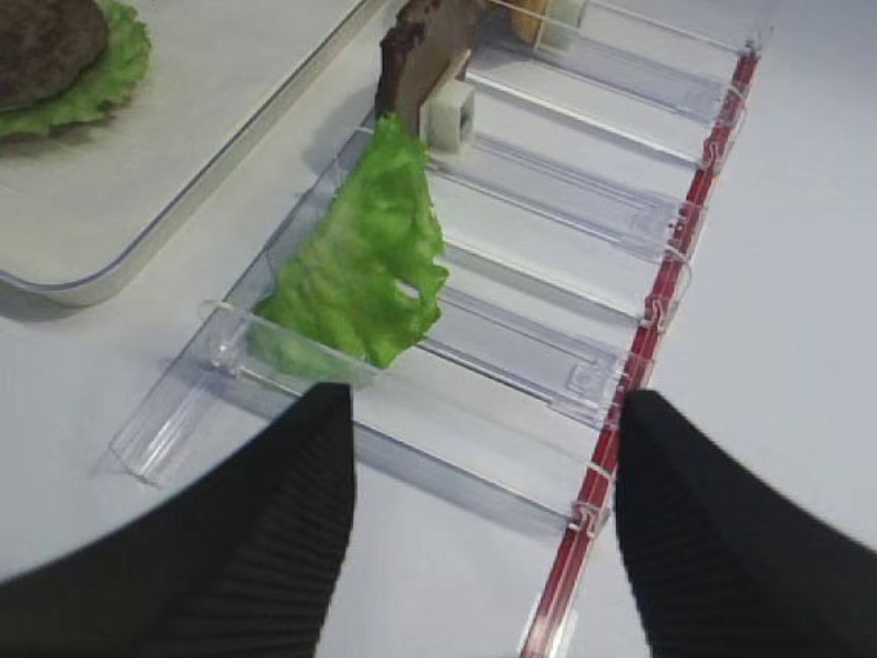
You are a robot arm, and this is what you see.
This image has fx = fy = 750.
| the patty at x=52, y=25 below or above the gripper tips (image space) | above |
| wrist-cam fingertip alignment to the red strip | right by 33 mm, down by 143 mm |
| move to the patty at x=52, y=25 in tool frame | left by 227 mm, up by 42 mm, forward by 308 mm |
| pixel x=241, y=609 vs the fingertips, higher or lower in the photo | lower |
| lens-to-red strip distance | 298 mm |
